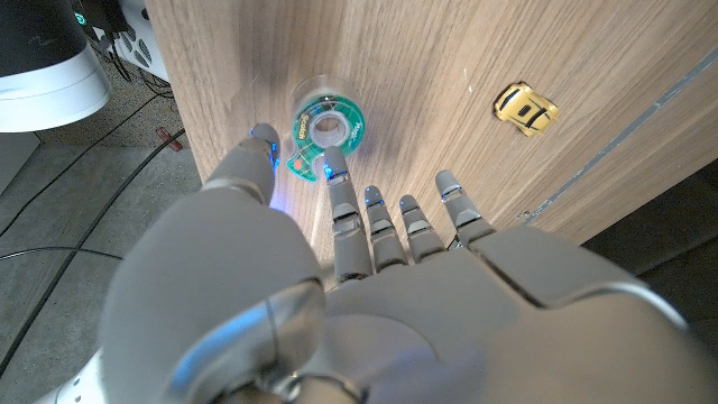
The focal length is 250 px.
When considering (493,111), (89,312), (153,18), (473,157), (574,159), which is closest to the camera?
(153,18)

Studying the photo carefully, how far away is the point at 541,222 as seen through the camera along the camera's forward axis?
0.436 metres

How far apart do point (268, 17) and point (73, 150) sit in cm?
142.8

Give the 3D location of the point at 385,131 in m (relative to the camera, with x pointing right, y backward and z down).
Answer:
(0.028, -0.224, -0.063)

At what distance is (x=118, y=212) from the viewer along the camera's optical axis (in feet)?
3.173

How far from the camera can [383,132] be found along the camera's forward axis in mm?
224

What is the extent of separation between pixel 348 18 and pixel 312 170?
0.100m

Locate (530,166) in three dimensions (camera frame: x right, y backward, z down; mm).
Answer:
(217, -307, -48)

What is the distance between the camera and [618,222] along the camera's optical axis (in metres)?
0.535

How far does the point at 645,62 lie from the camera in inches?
8.89

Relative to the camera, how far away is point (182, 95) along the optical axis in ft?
0.553

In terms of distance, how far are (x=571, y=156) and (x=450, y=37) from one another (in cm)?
24.7

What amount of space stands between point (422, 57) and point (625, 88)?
8.80 inches

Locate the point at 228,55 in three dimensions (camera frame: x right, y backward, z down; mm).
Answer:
(-78, -156, -88)

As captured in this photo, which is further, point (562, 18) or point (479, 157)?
point (479, 157)

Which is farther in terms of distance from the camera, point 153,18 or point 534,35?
point 534,35

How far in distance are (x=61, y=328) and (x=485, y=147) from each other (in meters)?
1.164

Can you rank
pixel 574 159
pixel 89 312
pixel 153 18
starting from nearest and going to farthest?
pixel 153 18
pixel 574 159
pixel 89 312

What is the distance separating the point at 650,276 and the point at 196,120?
0.788 meters

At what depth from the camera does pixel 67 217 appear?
2.950 ft

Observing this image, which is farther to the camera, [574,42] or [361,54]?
[574,42]

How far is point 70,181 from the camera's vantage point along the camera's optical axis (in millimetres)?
971

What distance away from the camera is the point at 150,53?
25.30 inches
